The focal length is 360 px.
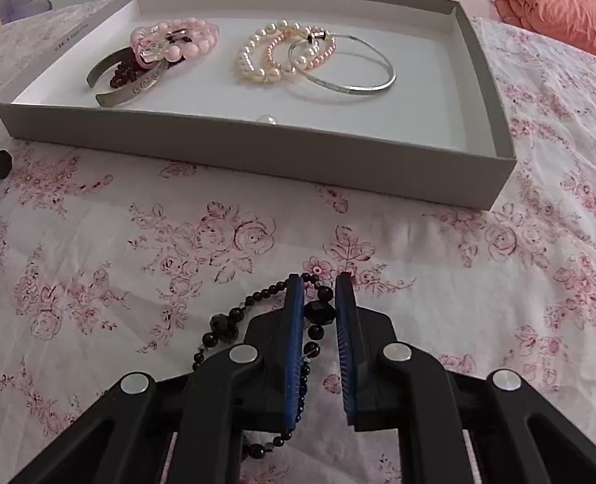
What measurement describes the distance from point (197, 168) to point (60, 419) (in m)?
0.138

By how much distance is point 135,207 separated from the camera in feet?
0.534

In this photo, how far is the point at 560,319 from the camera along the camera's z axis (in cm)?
12.4

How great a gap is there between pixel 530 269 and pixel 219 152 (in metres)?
0.155

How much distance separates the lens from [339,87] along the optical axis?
0.204 meters

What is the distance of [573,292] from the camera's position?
0.128 metres

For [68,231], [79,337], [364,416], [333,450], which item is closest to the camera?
[364,416]

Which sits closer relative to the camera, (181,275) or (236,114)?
(181,275)

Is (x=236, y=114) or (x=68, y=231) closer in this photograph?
(x=68, y=231)

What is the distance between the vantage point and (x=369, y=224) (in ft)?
0.508

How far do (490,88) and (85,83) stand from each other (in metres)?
0.291

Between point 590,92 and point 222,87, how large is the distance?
321 mm

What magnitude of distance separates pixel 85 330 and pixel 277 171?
11.4 centimetres

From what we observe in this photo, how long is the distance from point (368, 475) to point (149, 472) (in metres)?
0.076

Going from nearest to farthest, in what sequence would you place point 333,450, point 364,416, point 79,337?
point 364,416 < point 333,450 < point 79,337

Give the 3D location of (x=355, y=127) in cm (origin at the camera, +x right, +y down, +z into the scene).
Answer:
(3.2, -6.2, 18.7)

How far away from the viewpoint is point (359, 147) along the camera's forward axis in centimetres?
13.8

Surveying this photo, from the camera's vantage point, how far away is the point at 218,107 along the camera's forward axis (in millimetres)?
200

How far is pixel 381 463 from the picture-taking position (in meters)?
0.103

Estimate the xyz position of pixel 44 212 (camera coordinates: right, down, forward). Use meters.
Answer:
(-0.143, -0.011, 0.163)

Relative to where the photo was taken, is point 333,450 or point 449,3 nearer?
point 333,450

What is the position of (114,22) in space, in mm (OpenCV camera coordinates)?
(-189, -210, 269)

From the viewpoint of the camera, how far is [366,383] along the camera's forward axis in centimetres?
7.4
